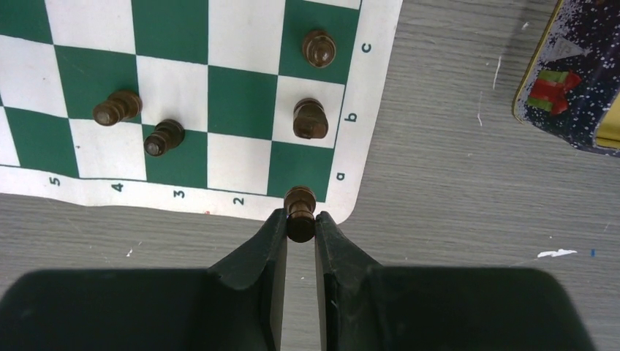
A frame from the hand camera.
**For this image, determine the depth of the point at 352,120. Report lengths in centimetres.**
18.1 cm, roughly.

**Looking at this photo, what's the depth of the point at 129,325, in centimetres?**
Looks like 3.0 cm.

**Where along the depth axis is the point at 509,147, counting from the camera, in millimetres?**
193 mm from the camera.

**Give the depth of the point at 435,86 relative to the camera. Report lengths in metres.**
Close to 0.175 m.

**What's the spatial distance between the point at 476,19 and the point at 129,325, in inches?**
About 7.6 in apart.

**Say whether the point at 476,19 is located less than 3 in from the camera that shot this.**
No.

